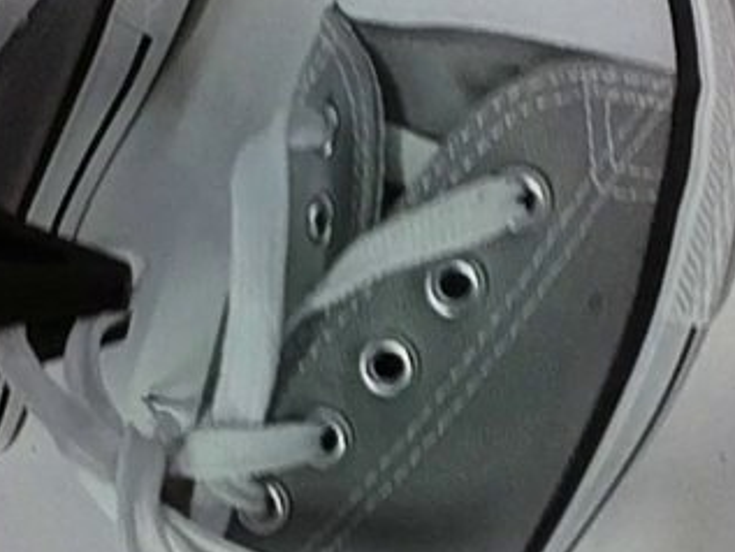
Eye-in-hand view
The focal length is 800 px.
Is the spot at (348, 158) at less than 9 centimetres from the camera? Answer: Nope.
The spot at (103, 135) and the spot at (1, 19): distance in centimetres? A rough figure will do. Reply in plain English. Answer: Roughly 5 centimetres in a straight line.
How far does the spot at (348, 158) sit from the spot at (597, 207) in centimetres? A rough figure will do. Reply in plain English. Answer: roughly 4 centimetres
